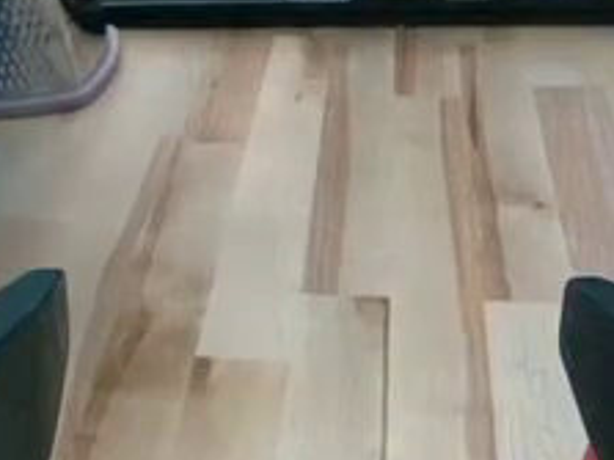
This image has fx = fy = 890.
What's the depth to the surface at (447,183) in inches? 20.0 in
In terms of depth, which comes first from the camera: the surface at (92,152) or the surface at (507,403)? The surface at (507,403)
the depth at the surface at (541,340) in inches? 16.4 in
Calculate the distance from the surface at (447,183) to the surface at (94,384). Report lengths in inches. 8.8 in
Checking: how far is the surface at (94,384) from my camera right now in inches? 15.9 in
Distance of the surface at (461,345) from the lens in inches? 16.4 in
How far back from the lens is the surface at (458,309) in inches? 17.0 in
